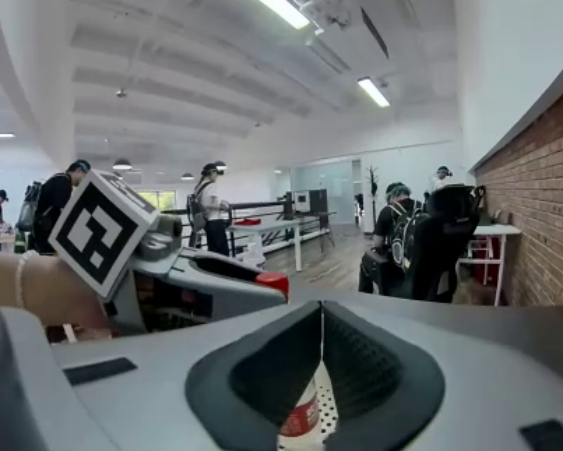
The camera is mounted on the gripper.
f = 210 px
(1) What's the spatial distance between point (312, 32) and point (477, 312) (meters)? Leave out the unit.
Solution: 2.7
(2) I want to know how far point (341, 238) is from point (310, 18). Report lengths in meters. Leave out the unit.
Solution: 4.5
(3) Measure point (328, 134) to point (193, 152), straight line. Report lengths in meters. Leave out the unit.
Solution: 3.9
(4) How far does the camera sit from point (193, 152) (meters)? Leave out the unit.
Solution: 5.9
(5) Would point (270, 92) be more than 1.8 meters from the camera in this shot?
Solution: yes
(6) Tell me: point (310, 18) or point (341, 238), which is nearer the camera?
Solution: point (310, 18)
